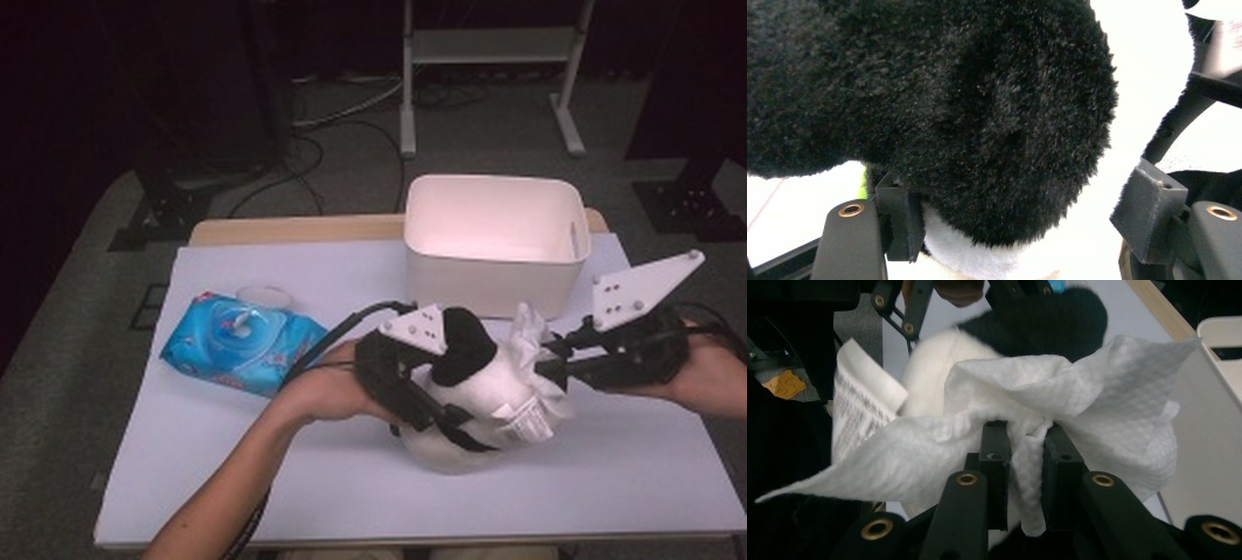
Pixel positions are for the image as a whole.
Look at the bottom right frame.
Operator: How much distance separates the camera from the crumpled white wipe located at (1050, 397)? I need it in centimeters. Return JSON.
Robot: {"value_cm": 8.5}
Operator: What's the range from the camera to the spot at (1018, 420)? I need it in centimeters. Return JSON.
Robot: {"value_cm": 9.8}
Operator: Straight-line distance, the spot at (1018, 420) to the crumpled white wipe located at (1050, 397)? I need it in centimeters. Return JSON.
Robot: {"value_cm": 1.8}
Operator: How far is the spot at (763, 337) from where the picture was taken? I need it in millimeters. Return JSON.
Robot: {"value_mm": 1149}
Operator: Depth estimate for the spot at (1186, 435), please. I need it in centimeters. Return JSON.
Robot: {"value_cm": 25.8}
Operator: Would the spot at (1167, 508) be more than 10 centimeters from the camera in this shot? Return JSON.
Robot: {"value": true}
